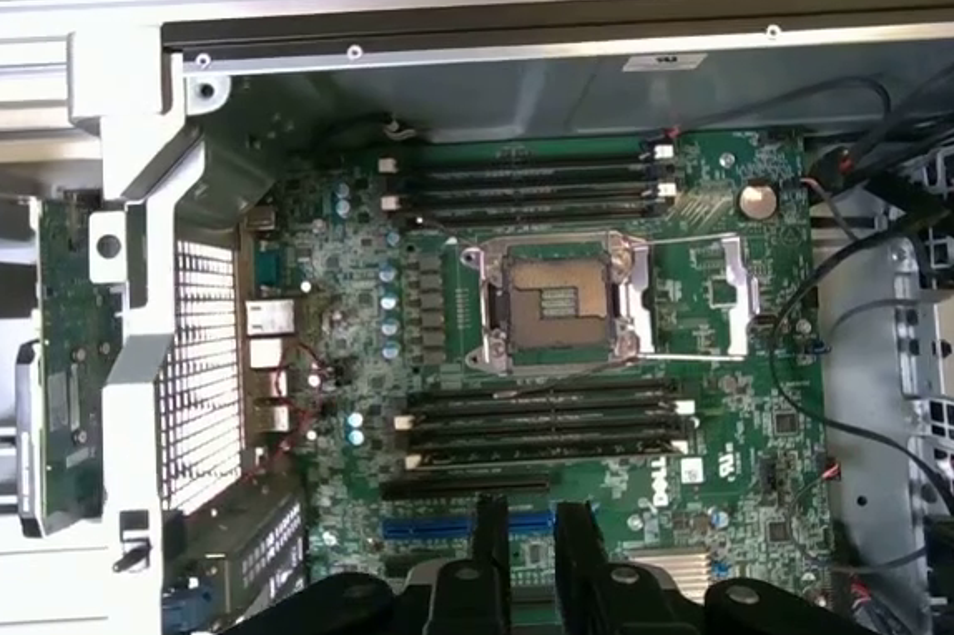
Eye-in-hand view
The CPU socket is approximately 8.6 cm in width.
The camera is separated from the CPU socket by 35.6 cm.
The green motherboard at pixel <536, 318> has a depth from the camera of 35.5 cm.
